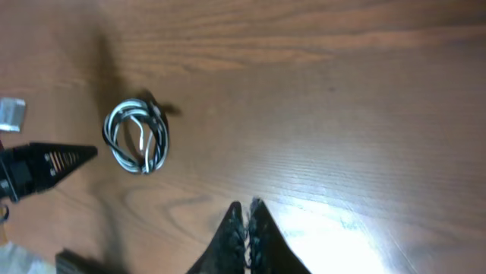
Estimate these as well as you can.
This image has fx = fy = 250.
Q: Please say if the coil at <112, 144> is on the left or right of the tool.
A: Left.
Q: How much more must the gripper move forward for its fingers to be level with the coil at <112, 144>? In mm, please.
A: Approximately 288 millimetres.
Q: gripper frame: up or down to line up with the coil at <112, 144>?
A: Down.
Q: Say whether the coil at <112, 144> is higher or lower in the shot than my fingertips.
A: Higher.
